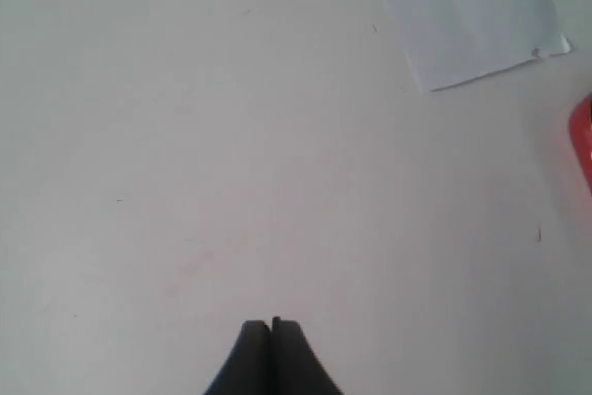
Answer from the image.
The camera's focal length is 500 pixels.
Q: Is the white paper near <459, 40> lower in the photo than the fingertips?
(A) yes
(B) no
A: (B)
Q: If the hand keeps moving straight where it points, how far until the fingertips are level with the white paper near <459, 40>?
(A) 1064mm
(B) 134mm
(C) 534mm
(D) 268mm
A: (D)
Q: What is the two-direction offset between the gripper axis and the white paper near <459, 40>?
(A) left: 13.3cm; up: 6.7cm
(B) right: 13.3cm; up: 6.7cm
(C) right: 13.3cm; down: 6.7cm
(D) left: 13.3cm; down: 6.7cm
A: (B)
